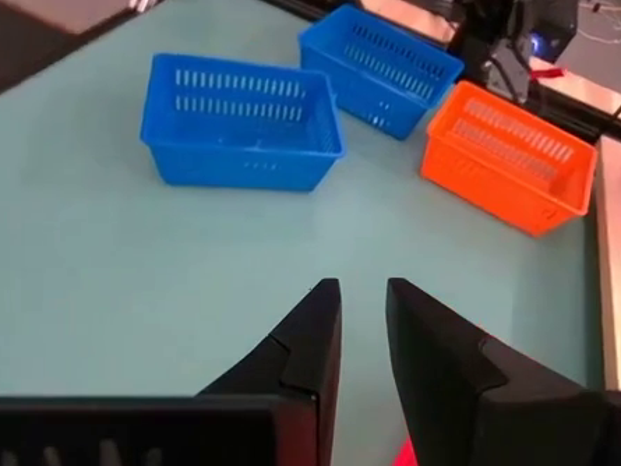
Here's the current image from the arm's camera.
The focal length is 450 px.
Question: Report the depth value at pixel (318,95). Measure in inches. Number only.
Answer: 16.6

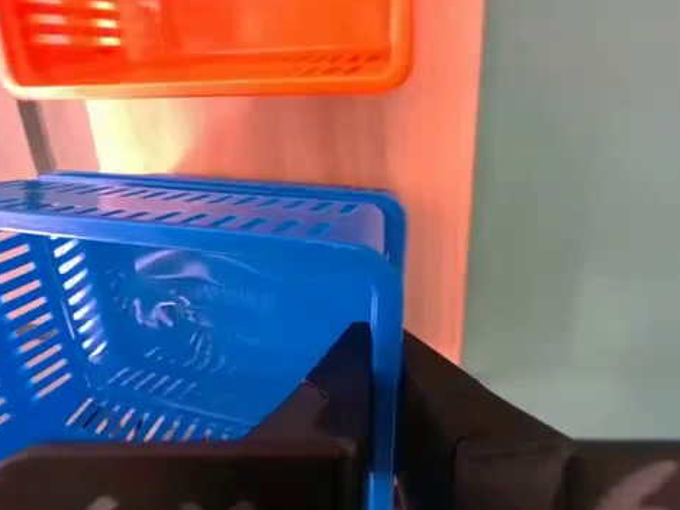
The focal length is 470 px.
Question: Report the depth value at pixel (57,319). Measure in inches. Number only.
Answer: 8.9

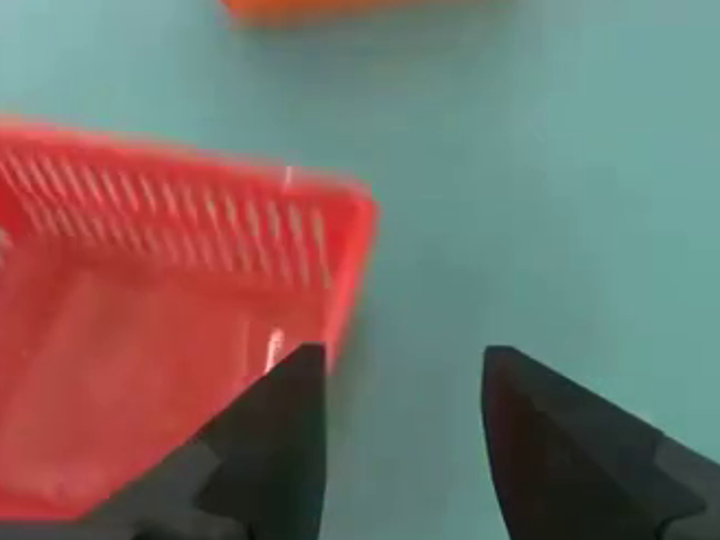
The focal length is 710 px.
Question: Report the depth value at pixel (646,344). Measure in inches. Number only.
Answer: 9.3

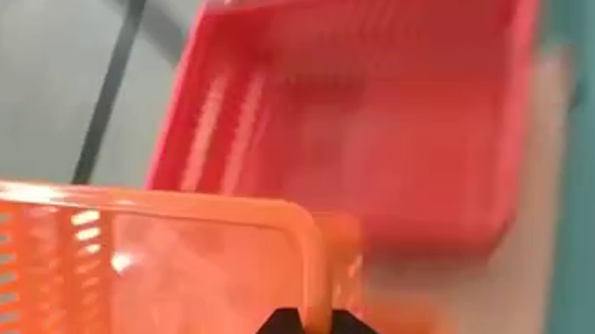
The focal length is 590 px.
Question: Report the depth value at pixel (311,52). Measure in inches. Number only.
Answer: 12.0

